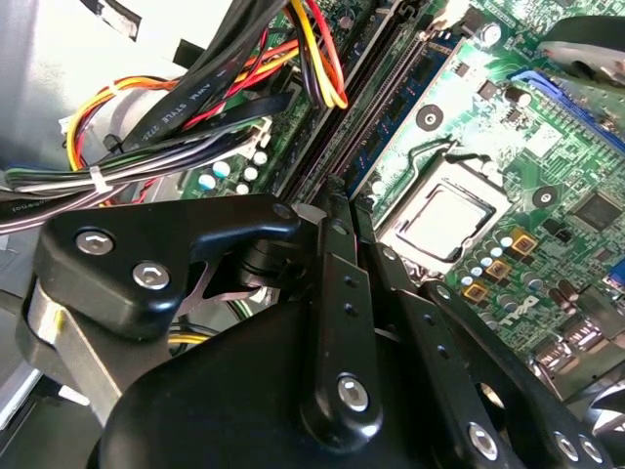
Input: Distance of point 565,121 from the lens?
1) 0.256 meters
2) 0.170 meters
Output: 2)
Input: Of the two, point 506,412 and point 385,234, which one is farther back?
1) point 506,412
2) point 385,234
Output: 2)
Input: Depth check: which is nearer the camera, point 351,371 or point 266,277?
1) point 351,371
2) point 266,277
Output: 1)
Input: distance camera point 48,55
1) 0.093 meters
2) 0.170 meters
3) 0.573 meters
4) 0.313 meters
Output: 2)
